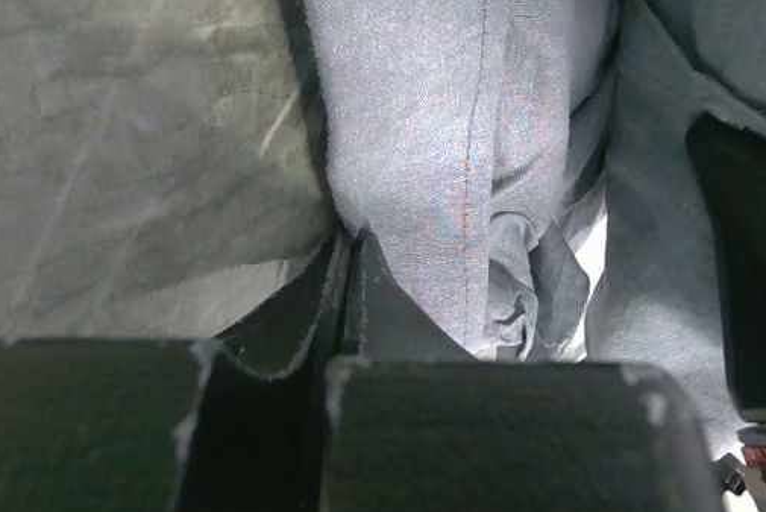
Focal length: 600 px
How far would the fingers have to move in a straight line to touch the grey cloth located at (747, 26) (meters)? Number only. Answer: 0.102
